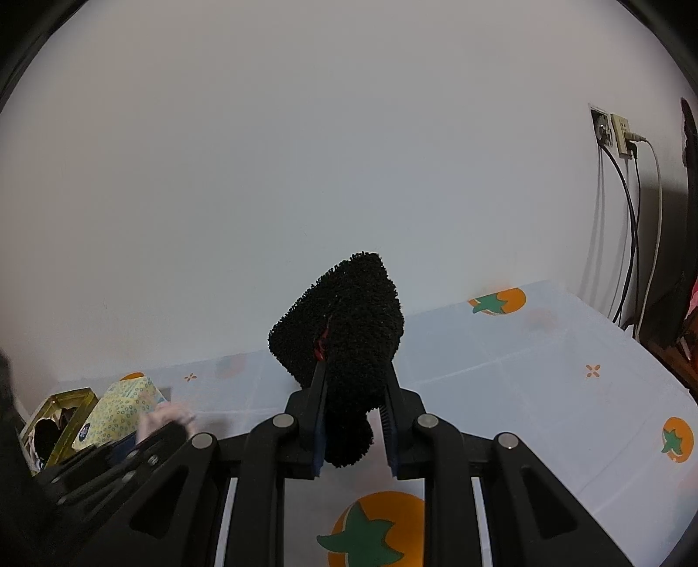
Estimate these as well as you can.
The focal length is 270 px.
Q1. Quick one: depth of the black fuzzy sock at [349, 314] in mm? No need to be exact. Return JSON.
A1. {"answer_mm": 106}

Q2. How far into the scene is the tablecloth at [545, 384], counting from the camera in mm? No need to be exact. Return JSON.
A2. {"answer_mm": 198}

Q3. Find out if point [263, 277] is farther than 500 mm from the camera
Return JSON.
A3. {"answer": false}

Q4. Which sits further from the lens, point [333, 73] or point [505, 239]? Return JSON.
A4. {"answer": "point [505, 239]"}

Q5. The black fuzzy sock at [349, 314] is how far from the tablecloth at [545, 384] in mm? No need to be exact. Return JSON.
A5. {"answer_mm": 221}

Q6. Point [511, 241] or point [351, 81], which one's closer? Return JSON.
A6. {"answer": "point [351, 81]"}

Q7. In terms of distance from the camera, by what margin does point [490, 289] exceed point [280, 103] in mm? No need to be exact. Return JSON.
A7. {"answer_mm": 136}

